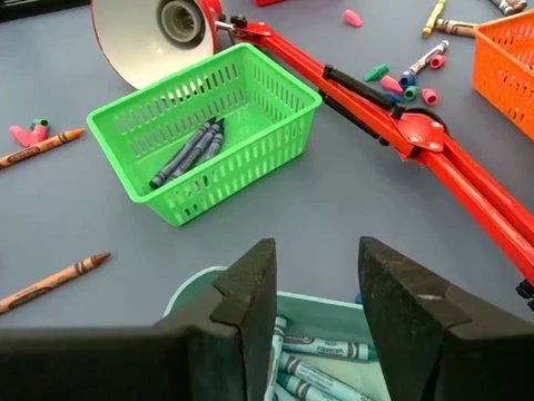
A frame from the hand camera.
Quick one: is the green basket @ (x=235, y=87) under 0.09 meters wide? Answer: No
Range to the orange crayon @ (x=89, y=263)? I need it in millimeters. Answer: 259 millimeters
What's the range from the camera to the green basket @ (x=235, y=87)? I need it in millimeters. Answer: 338 millimeters
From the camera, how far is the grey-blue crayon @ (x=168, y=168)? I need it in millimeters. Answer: 304 millimeters
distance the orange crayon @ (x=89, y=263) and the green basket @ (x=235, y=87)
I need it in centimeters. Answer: 19.5 centimeters
